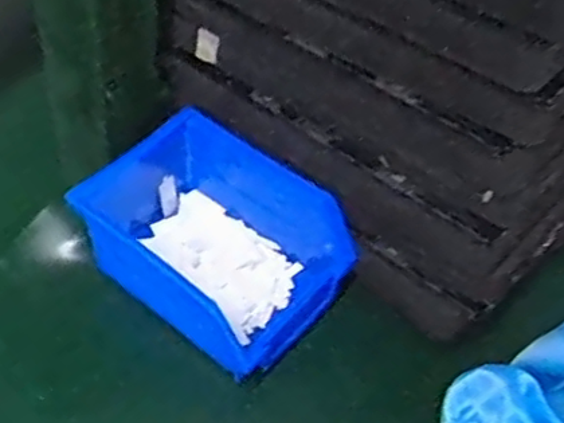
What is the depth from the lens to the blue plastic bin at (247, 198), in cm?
46.3
